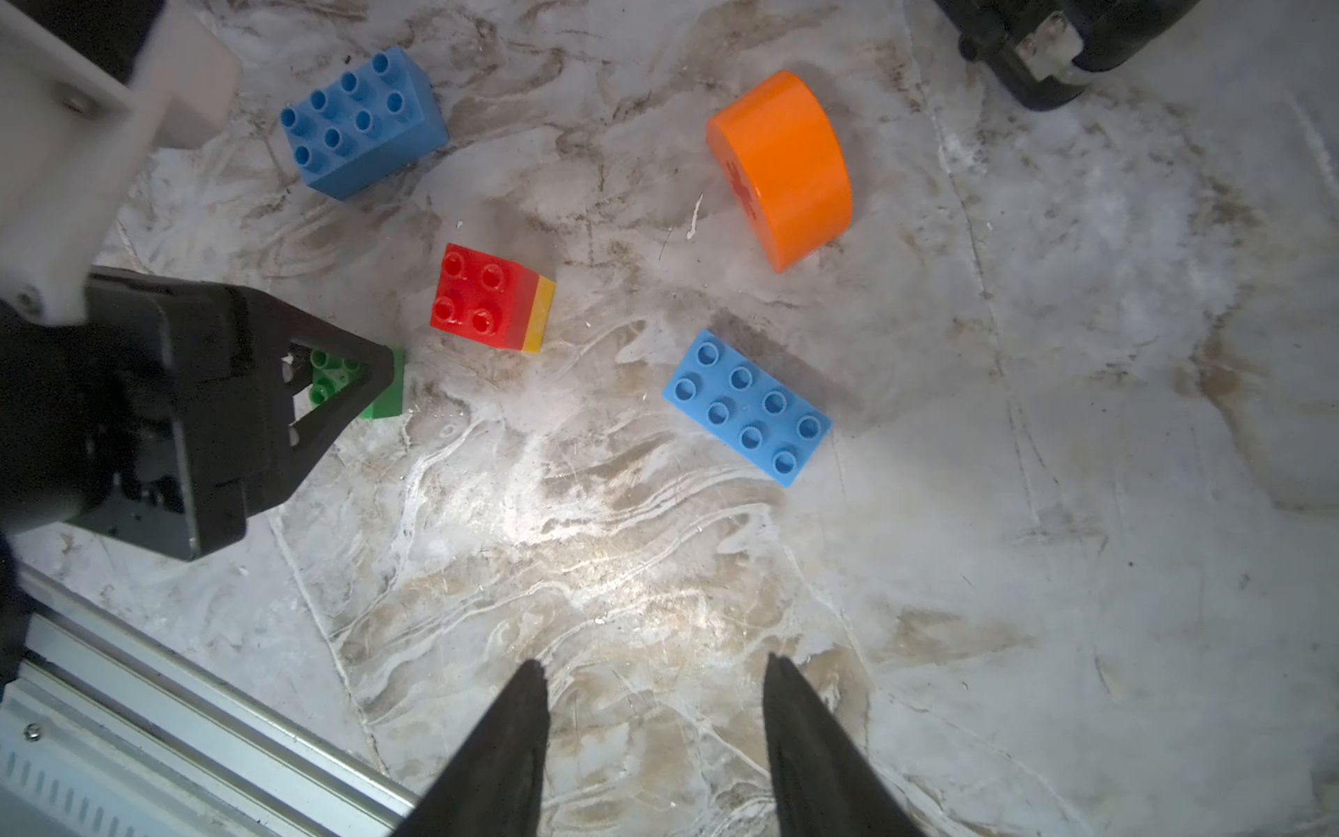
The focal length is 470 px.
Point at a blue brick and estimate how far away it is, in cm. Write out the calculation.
Location: (774, 428)
Edges: (682, 362), (811, 455)
Size in pixels = √((811 − 682)² + (455 − 362)²) = 159 px
Actual size ≈ 6.3 cm
Depth = focal length × actual size ÷ size in pixels = 470 × 6.3 ÷ 159 = 18.6 cm
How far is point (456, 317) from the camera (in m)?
0.183
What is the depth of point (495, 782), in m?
0.067
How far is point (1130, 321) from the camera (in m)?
0.187
